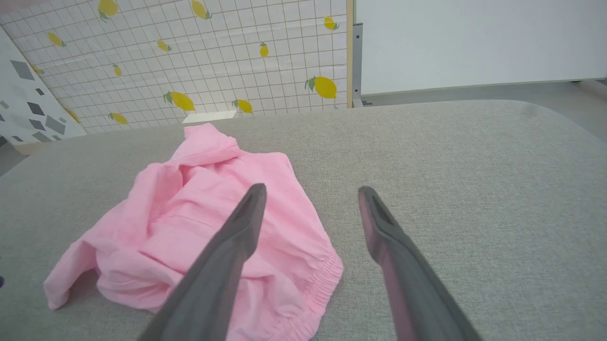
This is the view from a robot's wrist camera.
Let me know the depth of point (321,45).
73 cm
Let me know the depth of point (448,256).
19 cm
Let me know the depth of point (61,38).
76 cm
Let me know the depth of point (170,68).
81 cm
